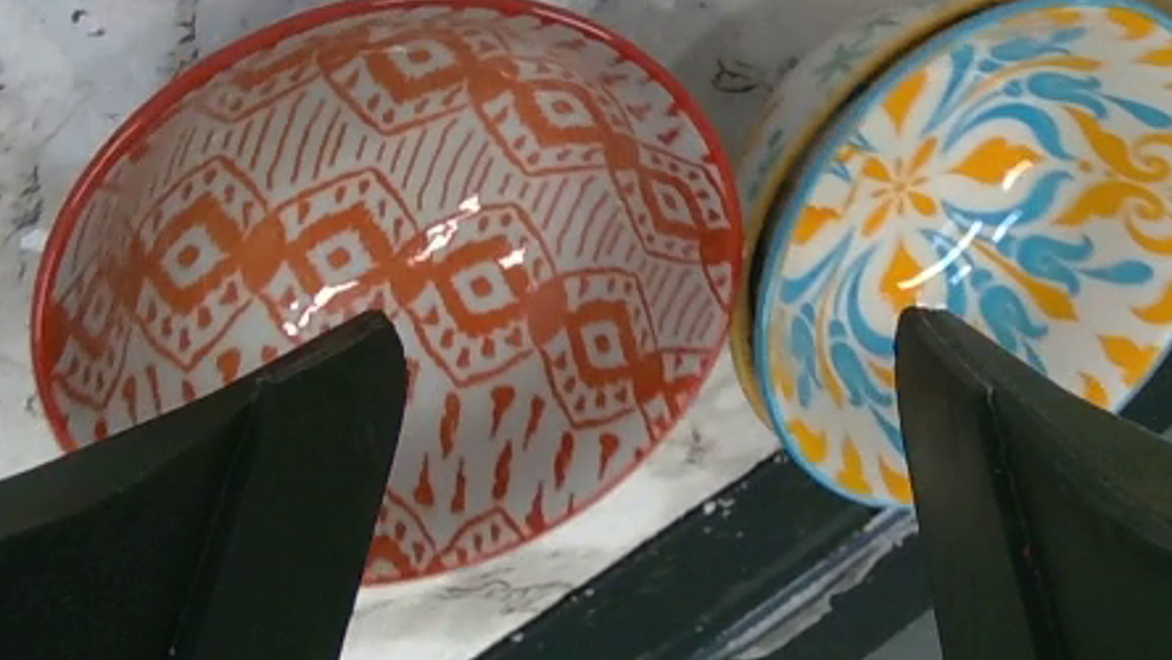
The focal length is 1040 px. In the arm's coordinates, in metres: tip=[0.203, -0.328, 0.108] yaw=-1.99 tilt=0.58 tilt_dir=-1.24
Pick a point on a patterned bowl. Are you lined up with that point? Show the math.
Patterned bowl: at (473, 167)
Where the gripper would land: (496, 130)
Error right in the image ~ -0.005 m
Error up in the image ~ -0.009 m
Image right, in the arm's axes = (cos(yaw), sin(yaw)) = (cos(-1.99), sin(-1.99)) = (-0.407, -0.913)
Image up, in the arm's axes = (-sin(yaw), cos(yaw)) = (0.913, -0.407)
Move = error right * image right + error up * image up = -0.005 * (-0.407, -0.913) + (-0.009) * (0.913, -0.407) = (-0.006, 0.008) m
Goal = tip + move = (0.203, -0.328) + (-0.006, 0.008) = (0.197, -0.320) m
Length of the move = sqrt((-0.006)**2 + 0.008**2) = 0.010 m
Lined up (within 0.02 m)? 0.010 < 0.02, so yes
